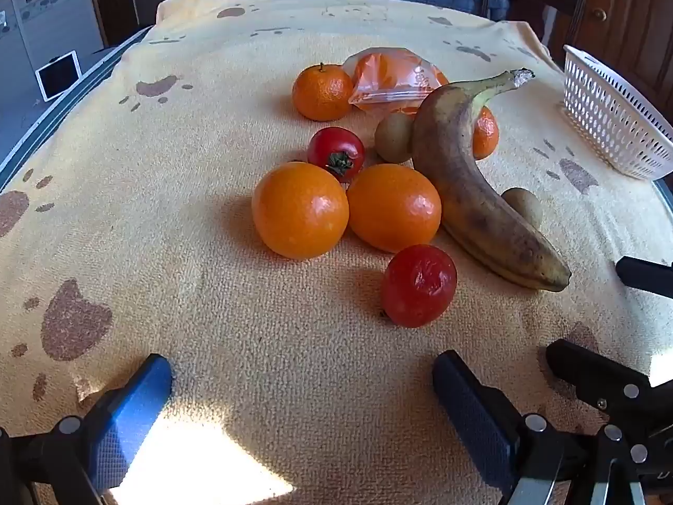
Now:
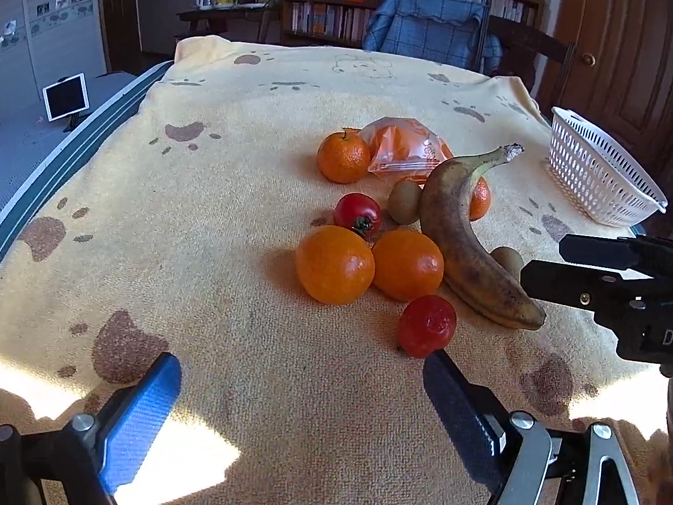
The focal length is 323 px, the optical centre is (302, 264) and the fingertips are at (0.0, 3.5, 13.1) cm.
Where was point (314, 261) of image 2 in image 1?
[270, 205]
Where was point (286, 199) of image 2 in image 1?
[257, 142]
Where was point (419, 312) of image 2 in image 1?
[408, 266]
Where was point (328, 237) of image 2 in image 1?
[287, 176]
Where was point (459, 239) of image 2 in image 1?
[461, 176]
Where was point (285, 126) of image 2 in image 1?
[263, 70]
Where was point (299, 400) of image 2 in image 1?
[252, 380]
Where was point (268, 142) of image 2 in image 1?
[243, 87]
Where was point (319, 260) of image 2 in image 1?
[277, 204]
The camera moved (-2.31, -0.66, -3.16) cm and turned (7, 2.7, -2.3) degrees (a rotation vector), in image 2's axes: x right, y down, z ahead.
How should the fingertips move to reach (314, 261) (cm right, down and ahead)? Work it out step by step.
In image 1: (270, 205)
Lens distortion: small
Corrected for the turn = (270, 205) rotated by (-7, -2.7, 2.3) degrees = (257, 243)
Disparity in x = 257 - 314 = -57 px
Pixels from centre = 257 - 302 = -45 px
Depth = (focal length * move right - pixels from centre * move ahead) / disparity = (323 * (-2.31) - (-45) * (-3.16)) / (-57) = (-746.13 - 142.2) / (-57) = -888.33 / (-57) = 15.6 cm
Right of the camera = (x - centre x) * depth / focal length = (314 - 302) * 15.6 / 323 = 0.6 cm
Down from the camera = (y - centre y) * depth / focal length = (261 - 264) * 15.6 / 323 = -0.1 cm
Offset = (right, down, depth) - fingertips = (0.6, -0.1, 15.6) - (0.0, 3.5, 13.1) = (0.6, -3.6, 2.5) cm
Would the fingertips close on that exact spot? no
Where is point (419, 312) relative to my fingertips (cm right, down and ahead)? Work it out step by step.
In image 1: (408, 266)
Lens distortion: too large to triangulate
Depth by eye ≈ 14.0 cm
Right of the camera ≈ 5.4 cm
Down from the camera ≈ 2.2 cm
Offset = (right, down, depth) - fingertips = (5.4, 2.2, 14.0) - (0.0, 3.5, 13.1) = (5.4, -1.3, 0.9) cm
Would the fingertips close on that exact spot? no
